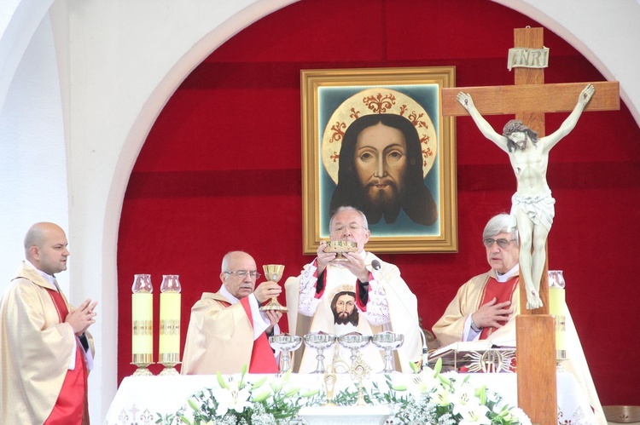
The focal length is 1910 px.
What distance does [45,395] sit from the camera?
34.4 feet

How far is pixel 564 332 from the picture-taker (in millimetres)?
9096

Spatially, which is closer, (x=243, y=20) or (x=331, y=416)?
(x=331, y=416)

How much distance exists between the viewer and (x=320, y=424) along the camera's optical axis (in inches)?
284

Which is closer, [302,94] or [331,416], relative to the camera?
[331,416]

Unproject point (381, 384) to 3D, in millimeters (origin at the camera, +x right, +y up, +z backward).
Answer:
(265, -738, -8173)

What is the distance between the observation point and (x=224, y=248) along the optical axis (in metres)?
13.8

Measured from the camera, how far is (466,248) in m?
13.6

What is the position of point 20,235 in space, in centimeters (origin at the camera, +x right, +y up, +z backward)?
(-205, -16, -1309)

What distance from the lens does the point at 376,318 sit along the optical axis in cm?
1036

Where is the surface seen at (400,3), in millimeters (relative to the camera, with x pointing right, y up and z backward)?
(584, 1515, -13830)

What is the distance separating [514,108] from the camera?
26.8 feet

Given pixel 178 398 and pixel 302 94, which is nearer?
pixel 178 398

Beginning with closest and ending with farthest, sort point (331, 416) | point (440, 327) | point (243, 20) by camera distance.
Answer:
point (331, 416)
point (440, 327)
point (243, 20)

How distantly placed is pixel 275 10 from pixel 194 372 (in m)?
4.03

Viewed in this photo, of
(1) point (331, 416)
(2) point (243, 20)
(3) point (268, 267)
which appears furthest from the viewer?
(2) point (243, 20)

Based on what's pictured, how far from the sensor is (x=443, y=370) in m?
9.30

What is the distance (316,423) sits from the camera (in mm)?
7223

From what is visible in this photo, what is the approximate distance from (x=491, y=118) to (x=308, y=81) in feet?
4.42

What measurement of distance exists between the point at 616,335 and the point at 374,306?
11.7 ft

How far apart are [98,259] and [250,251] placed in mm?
1213

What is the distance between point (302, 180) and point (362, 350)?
3024 millimetres

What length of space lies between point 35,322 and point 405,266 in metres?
3.84
